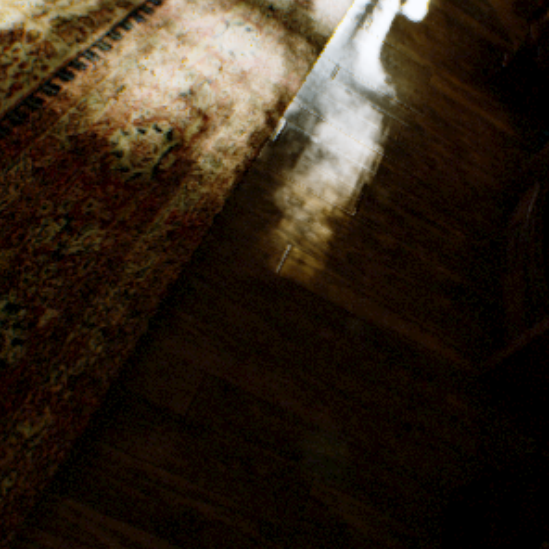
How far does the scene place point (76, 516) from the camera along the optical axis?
1.60m

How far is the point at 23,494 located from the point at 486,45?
3.65 metres

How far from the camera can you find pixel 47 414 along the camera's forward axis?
167 cm

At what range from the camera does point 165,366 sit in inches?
73.8

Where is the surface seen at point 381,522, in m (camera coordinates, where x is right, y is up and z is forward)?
(0.34, -0.76, 1.83)

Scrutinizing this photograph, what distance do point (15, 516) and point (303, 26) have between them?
8.16ft

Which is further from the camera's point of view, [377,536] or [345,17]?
[345,17]

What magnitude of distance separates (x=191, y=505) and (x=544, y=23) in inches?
125

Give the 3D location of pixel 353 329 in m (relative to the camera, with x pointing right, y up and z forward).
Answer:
(0.30, -0.20, 2.17)

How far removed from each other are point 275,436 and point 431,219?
1.30 m

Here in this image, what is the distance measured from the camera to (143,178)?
217 cm

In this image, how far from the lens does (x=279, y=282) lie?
7.13ft

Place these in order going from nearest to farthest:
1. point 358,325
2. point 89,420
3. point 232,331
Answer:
point 89,420, point 232,331, point 358,325

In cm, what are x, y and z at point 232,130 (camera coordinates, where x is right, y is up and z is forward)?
(-15, 59, 244)

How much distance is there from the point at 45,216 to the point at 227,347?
0.69 m

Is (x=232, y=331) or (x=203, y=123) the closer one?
(x=232, y=331)

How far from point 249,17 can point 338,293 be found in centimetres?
153

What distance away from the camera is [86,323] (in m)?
1.83

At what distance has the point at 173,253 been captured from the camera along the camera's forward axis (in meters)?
2.04

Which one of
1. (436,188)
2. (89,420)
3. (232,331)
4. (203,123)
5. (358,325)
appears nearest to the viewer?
(89,420)

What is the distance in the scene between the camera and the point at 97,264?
1.93m

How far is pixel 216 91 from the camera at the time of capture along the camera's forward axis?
2.54 meters

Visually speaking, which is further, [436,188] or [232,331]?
[436,188]
